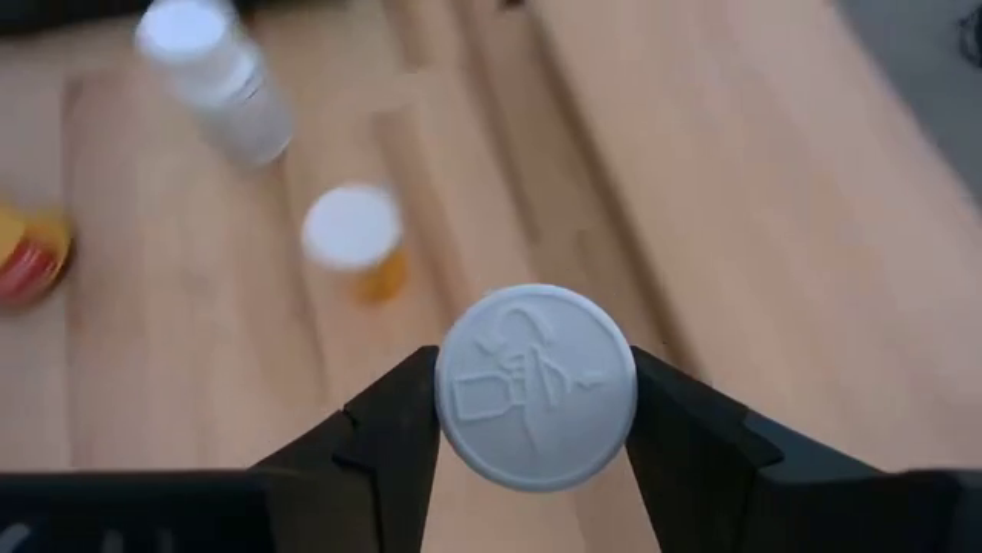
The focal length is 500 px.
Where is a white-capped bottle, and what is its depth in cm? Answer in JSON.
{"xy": [192, 40], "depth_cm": 24.7}
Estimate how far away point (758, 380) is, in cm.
24.8
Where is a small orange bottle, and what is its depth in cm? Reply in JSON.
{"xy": [36, 232], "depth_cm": 27.4}
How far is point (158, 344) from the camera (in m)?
0.288
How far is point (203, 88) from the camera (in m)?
0.263
